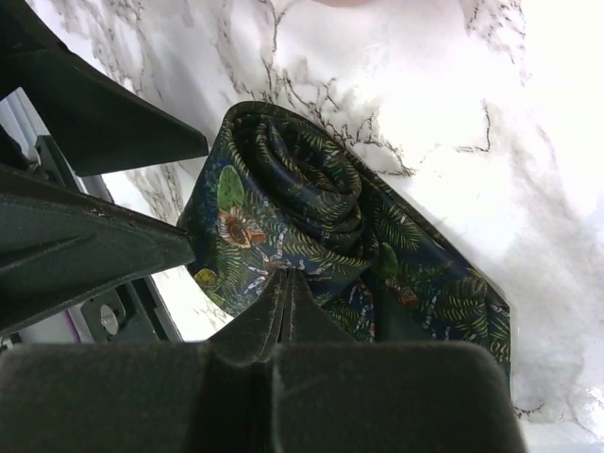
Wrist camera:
Between the spot at pixel column 538, row 235 and the spot at pixel column 376, row 246, the nearer to the camera turns out to be the spot at pixel column 538, row 235.
The spot at pixel column 404, row 68 has a depth from the camera of 5.5 in.
The camera is separated from the spot at pixel column 340, row 102 by 6.3 in.
In the depth comparison of the spot at pixel column 319, row 124 and the spot at pixel column 488, row 118, the closer one is the spot at pixel column 488, row 118.
From where the picture was taken, the spot at pixel column 301, row 258 is about 5.2 in away.
Going straight from the spot at pixel column 319, row 124 to the spot at pixel column 376, row 246 covers 2.4 in.
The distance separating the spot at pixel column 488, row 118 and the spot at pixel column 404, row 68 is roughly 1.5 in.
